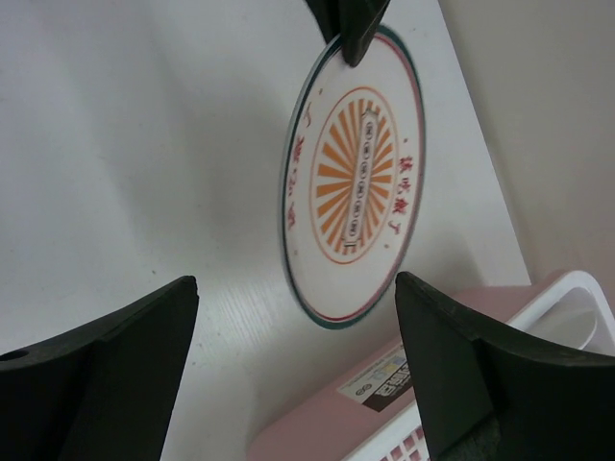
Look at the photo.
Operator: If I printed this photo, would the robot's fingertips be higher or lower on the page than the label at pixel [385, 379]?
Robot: In the photo, the robot's fingertips appear higher than the label at pixel [385, 379].
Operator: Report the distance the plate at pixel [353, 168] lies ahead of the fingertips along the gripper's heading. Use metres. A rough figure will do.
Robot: About 0.10 m along the axis.
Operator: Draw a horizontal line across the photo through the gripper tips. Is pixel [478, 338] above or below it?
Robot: Pixel [478, 338] appears below the gripper tips in the photo.
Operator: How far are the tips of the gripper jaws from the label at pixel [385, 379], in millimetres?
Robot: That's about 254 mm.
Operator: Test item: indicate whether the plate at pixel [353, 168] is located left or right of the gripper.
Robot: It's right for the plate at pixel [353, 168].
